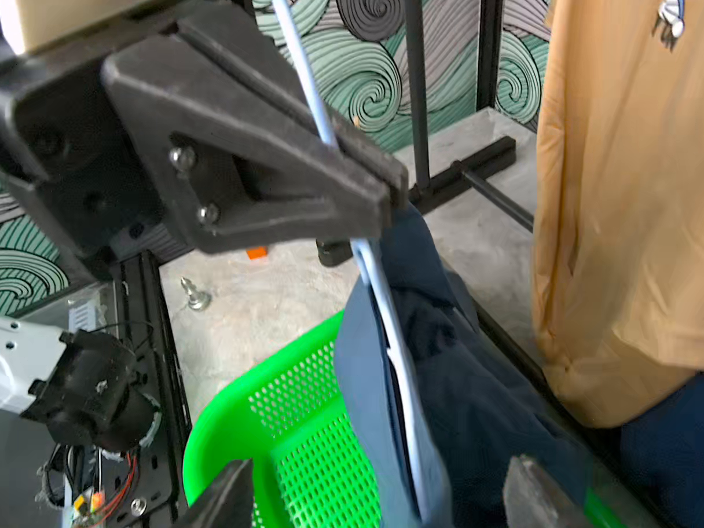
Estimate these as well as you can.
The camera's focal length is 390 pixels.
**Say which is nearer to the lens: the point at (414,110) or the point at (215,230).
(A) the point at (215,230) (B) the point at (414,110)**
A

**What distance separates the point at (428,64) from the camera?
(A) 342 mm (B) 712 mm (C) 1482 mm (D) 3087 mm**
B

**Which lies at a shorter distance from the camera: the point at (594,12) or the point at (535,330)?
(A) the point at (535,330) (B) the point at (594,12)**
B

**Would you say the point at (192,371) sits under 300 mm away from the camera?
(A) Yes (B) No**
B

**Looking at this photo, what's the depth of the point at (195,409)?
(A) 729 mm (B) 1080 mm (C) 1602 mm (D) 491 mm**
D

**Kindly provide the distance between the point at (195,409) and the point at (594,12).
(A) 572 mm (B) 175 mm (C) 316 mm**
A

